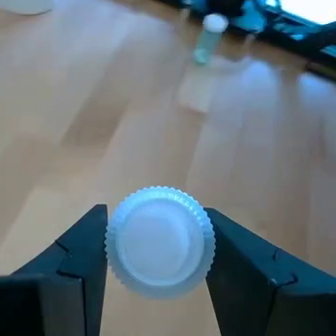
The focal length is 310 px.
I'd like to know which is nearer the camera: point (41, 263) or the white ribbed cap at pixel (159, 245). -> Point (41, 263) sits closer.
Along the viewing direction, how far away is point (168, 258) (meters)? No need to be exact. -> 0.09 meters, roughly.
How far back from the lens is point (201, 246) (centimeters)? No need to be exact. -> That's 9 centimeters.
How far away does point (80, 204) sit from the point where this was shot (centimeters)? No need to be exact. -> Somewhere near 29 centimeters.
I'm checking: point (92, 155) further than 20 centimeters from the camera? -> yes
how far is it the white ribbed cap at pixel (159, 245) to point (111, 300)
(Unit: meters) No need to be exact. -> About 0.20 meters.
